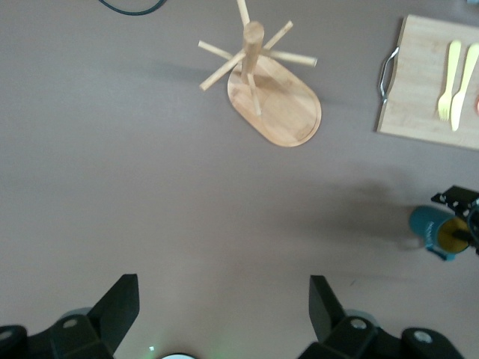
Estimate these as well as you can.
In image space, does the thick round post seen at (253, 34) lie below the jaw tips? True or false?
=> false
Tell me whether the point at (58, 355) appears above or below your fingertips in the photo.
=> below
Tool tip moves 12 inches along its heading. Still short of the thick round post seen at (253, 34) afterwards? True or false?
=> false
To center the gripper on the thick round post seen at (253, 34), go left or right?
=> right
